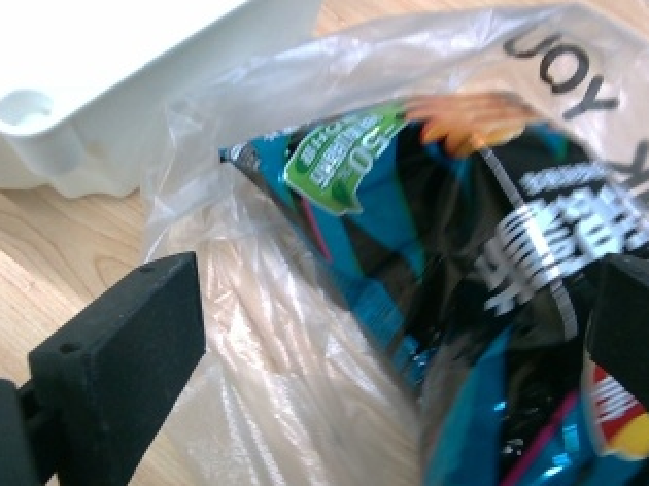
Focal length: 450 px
Along the camera's viewing axis, the point at 499,54 is 25 centimetres out.
The point at 130,252 lies at roughly 21 centimetres from the camera.
Checking the point at 371,87 against the point at 547,433, the one with less depth is the point at 547,433.
The scene depth at the point at 369,408 is 19 centimetres.
Looking at the point at 167,126 and the point at 561,171, what sits nearer the lens is the point at 561,171.
From the point at 167,126 to the point at 371,87 it is 9 centimetres.
